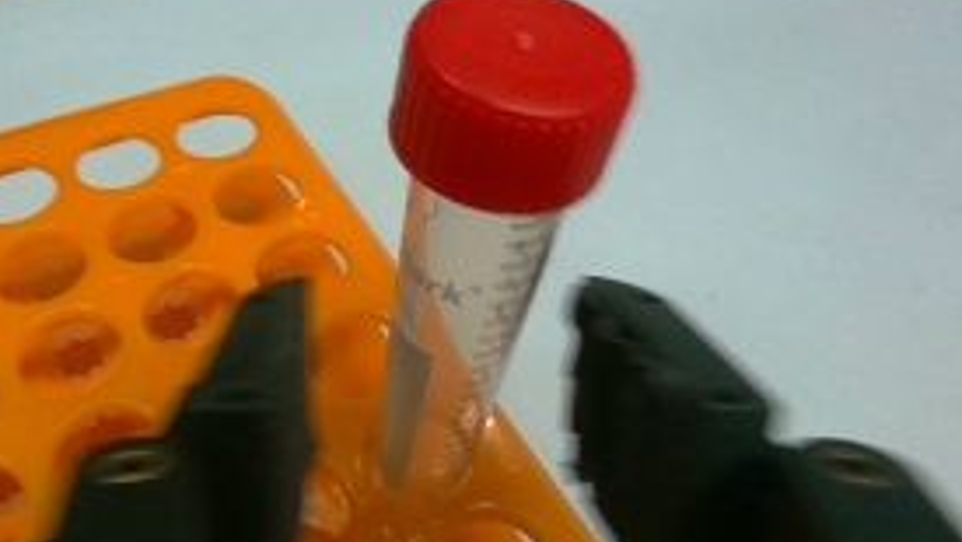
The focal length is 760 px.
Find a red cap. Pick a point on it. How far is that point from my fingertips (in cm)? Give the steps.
Where the fingertips would meet: at (438, 366), depth ≈ 11.4 cm
Red cap: at (515, 64), depth ≈ 6.4 cm
Forward = object depth - fingertip depth = 6.4 - 11.4 = -5.0 cm
Right of the fingertips ≈ 0.2 cm
Down from the fingertips ≈ -2.9 cm
Straight-line distance = √(forward² + right² + down²) = √((-5.0)² + 0.2² + (-2.9)²) = 5.8 cm
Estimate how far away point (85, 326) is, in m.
0.141
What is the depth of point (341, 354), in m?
0.139
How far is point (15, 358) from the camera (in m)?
0.135
